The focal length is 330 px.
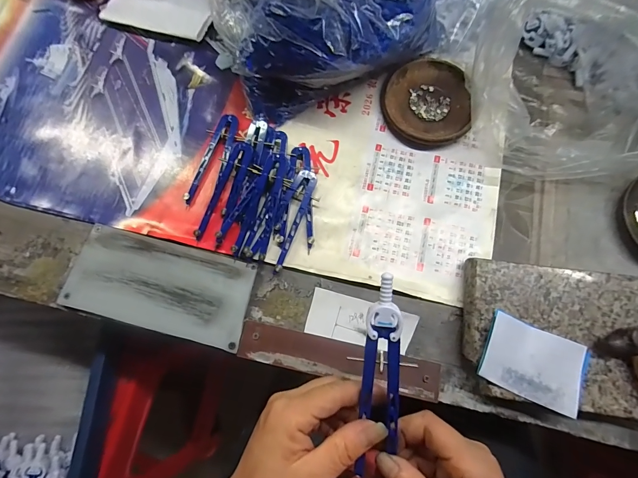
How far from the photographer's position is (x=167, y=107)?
430 millimetres

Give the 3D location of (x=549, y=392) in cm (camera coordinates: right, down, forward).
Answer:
(21.2, 14.1, 30.8)

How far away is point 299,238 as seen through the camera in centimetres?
37.7

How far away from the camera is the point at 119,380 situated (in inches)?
19.39

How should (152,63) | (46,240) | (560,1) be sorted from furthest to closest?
(152,63)
(46,240)
(560,1)

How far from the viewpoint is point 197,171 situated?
0.400 meters

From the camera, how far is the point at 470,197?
1.273 ft

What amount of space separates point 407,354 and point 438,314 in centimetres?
5.3

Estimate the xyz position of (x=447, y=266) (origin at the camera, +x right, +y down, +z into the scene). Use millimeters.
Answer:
(140, 30, 366)

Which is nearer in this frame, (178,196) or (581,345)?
(581,345)

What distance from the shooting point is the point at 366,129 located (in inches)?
16.36

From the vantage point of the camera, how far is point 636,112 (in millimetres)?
377

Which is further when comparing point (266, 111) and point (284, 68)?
point (266, 111)

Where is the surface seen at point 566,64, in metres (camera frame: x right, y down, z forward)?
(0.315, -0.222, 0.425)

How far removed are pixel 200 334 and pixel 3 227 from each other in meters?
0.278

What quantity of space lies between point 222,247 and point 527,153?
358mm

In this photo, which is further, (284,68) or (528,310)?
(284,68)

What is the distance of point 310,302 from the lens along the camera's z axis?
35.9 centimetres

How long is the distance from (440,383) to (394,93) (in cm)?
33.6

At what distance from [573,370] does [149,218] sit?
1.525 feet

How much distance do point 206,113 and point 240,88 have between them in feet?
0.187

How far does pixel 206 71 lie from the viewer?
0.443 m

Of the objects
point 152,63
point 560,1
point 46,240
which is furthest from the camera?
point 152,63
